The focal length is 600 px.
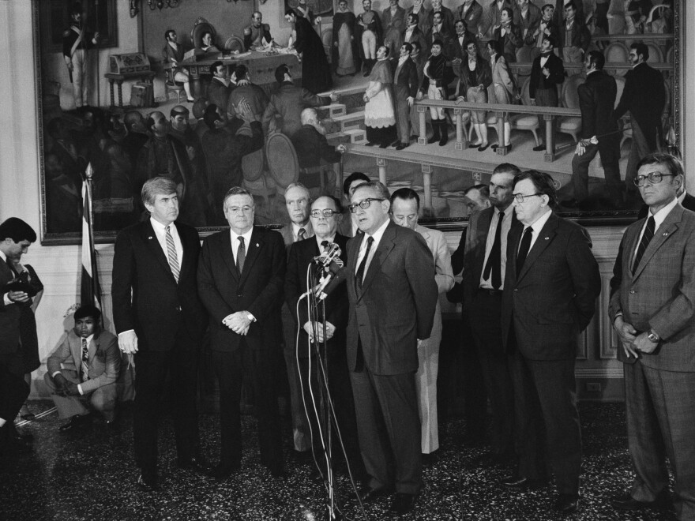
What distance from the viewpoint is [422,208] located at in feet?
17.4

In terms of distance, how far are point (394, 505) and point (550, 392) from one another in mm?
960

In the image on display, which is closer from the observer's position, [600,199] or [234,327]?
[234,327]

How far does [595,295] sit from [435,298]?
0.77 m

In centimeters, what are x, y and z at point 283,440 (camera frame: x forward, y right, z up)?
(436, -46, -131)

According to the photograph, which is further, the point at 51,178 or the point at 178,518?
the point at 51,178

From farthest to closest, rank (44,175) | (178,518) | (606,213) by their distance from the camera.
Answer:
1. (44,175)
2. (606,213)
3. (178,518)

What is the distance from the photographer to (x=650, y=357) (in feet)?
9.28

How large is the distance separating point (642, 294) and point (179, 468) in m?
2.87

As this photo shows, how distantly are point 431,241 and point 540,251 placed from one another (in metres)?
1.06

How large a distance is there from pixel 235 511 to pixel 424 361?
141 cm

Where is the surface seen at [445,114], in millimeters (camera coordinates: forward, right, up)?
(5266, 862, 1278)

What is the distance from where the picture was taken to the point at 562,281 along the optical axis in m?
2.97

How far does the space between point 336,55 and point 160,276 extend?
9.60 ft

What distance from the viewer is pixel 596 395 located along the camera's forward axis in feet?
16.9

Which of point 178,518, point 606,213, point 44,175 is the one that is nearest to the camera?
point 178,518

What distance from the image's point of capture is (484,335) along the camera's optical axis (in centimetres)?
360

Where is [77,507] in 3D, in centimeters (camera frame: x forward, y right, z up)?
(326, -147, -134)

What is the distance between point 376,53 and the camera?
537cm

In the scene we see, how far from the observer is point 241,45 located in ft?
18.6

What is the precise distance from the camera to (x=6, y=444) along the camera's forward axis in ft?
14.3

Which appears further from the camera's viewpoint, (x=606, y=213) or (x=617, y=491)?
(x=606, y=213)

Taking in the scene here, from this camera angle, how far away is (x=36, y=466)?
13.1 feet
